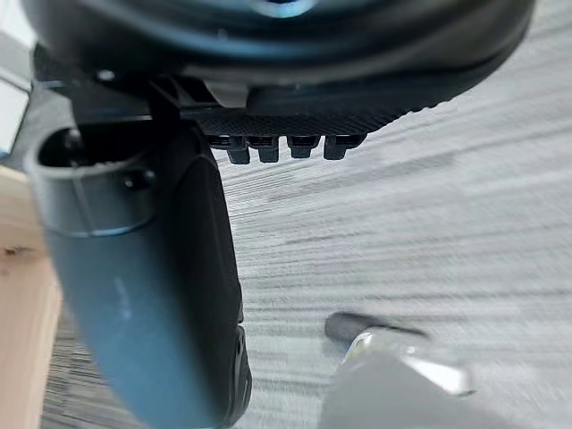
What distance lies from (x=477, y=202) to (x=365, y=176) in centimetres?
22.2

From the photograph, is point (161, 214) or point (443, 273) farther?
point (443, 273)

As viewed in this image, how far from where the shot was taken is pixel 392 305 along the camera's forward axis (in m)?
0.530

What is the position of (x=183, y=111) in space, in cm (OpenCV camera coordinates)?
(-2.4, -2.4, 6.0)

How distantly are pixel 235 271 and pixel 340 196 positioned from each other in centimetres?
57.8

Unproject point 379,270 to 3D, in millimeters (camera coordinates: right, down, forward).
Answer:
(183, 109, 556)

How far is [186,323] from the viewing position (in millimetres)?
54

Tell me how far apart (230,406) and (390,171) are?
60.2 centimetres

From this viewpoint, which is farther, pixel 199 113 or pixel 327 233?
pixel 327 233

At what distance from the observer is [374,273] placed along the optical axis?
0.558 m

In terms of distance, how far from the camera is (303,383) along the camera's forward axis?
560 mm

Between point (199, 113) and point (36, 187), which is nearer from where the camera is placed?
point (36, 187)

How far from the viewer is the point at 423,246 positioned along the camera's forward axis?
21.10 inches

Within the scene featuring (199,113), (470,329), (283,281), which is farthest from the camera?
(283,281)

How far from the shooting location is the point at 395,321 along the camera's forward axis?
52.1 centimetres

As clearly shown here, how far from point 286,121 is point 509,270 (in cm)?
56.9

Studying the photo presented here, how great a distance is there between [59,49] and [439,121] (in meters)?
0.678

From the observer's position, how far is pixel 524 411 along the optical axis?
1.378ft

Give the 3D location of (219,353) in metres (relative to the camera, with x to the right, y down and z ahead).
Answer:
(-0.016, 0.032, 0.063)

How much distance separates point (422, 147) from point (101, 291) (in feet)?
2.126

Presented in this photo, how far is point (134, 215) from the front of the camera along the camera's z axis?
4.4cm

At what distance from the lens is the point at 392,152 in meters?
0.610

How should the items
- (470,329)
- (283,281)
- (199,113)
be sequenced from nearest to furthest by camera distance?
1. (199,113)
2. (470,329)
3. (283,281)
